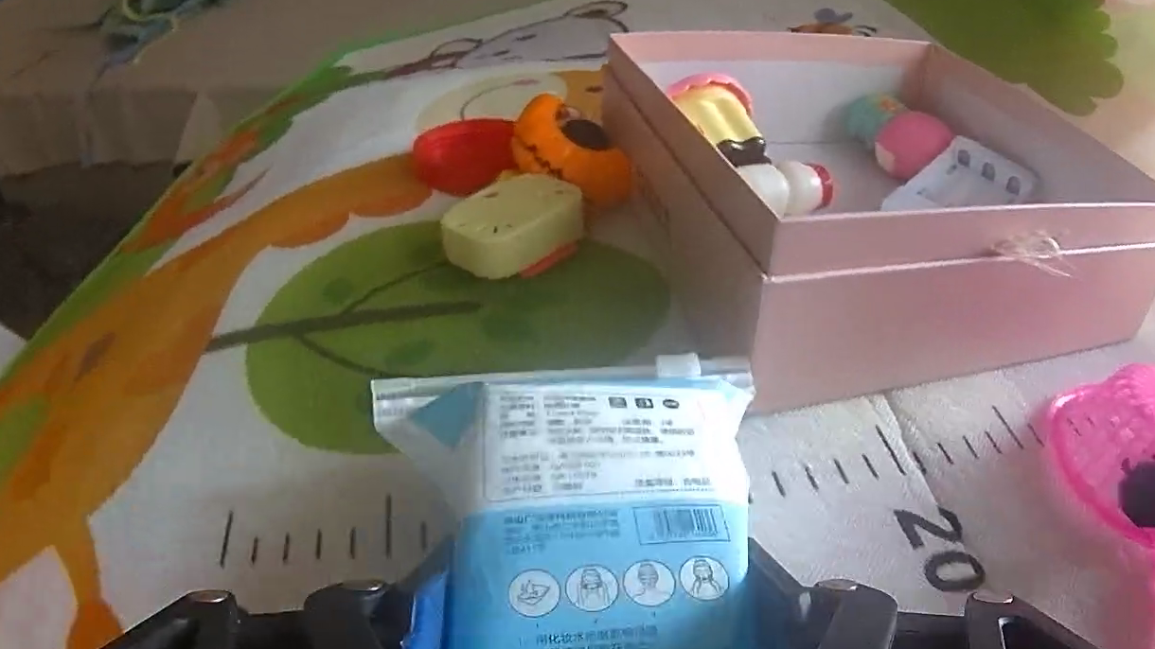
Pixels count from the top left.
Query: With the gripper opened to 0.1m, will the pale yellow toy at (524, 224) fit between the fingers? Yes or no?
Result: yes
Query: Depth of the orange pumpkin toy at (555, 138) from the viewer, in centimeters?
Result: 28.5cm, roughly.
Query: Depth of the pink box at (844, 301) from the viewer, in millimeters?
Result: Maybe 192mm.
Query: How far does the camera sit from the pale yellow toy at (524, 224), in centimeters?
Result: 25.6cm from the camera.
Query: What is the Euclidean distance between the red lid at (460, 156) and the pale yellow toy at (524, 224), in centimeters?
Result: About 10.4cm.
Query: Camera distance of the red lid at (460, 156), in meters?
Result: 0.336m or so.
